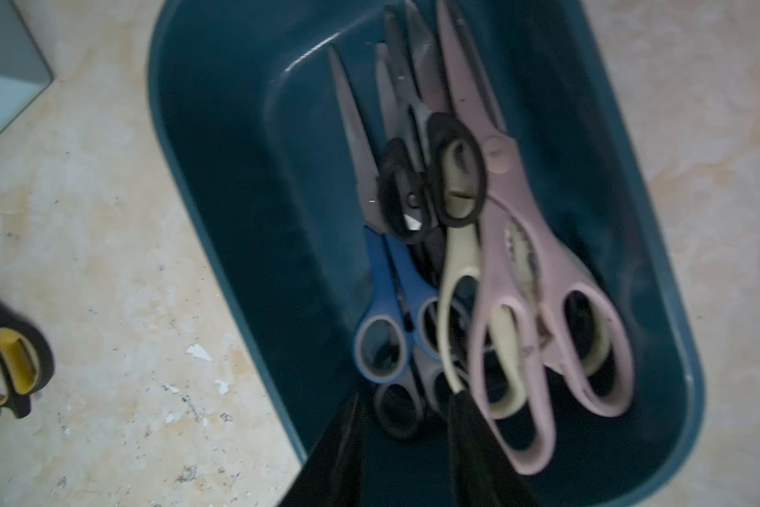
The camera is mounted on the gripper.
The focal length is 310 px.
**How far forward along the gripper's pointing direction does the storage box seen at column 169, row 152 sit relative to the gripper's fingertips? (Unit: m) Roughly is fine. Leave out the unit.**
0.07

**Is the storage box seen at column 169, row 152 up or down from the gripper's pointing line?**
up

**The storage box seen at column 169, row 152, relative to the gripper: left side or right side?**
left

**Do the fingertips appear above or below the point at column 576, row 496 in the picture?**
above

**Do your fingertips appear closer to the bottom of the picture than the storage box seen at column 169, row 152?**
yes

